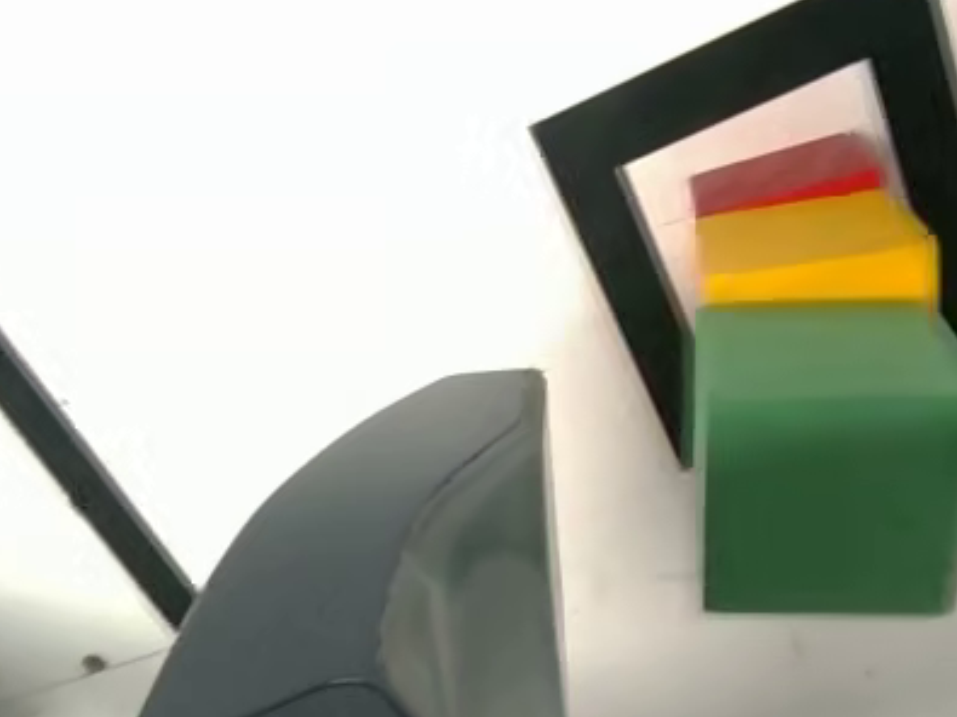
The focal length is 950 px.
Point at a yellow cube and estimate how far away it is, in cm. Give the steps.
Location: (861, 248)
Opposite edges: (698, 247), (936, 249)
Size in the image = √((936 − 698)² + (249 − 247)²) = 238 px
Real size ≈ 4.4 cm
Distance from the camera = focal length × real size ÷ size in the image = 950 × 4.4 ÷ 238 = 17.6 cm
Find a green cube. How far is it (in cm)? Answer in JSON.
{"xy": [839, 413], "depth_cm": 13.1}
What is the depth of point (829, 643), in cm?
30.5
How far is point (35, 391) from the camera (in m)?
0.293
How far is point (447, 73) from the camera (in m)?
0.233
